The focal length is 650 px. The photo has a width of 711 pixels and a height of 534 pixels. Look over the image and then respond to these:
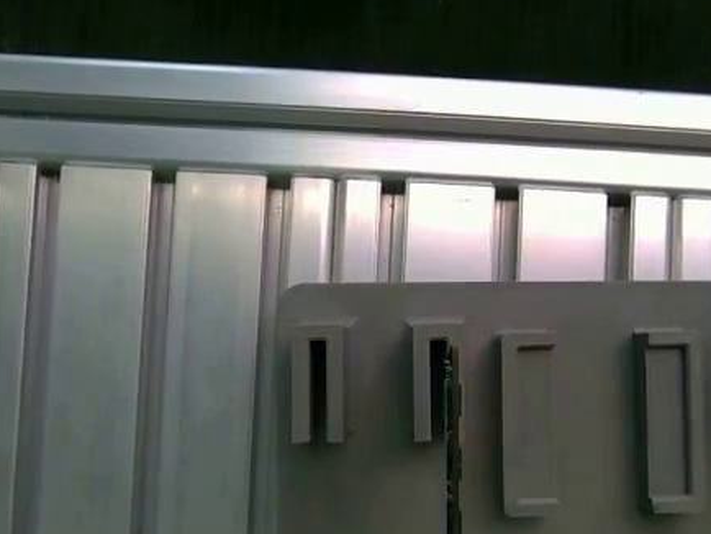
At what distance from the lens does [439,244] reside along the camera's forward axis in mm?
224

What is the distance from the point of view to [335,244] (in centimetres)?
22.7

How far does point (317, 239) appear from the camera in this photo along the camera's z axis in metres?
0.227

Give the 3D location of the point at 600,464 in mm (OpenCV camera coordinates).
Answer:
(82, 66, 206)

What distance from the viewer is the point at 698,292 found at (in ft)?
0.695

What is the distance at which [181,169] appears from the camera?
0.762 feet

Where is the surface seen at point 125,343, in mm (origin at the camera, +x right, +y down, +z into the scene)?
(-78, 26, 225)

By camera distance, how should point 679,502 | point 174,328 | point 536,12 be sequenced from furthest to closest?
point 536,12, point 174,328, point 679,502

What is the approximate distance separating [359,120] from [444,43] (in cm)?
90.8

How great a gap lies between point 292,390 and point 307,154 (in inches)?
3.19

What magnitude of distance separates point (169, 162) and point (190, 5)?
969 mm

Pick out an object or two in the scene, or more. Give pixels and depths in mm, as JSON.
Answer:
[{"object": "slotted post", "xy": [430, 385], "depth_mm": 202}]

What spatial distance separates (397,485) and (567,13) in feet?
3.433

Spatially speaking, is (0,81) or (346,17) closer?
(0,81)

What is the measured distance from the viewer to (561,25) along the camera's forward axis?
42.13 inches

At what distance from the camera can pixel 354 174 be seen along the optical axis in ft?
0.753

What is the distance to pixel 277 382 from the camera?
0.719 feet

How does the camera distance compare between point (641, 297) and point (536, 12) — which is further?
point (536, 12)
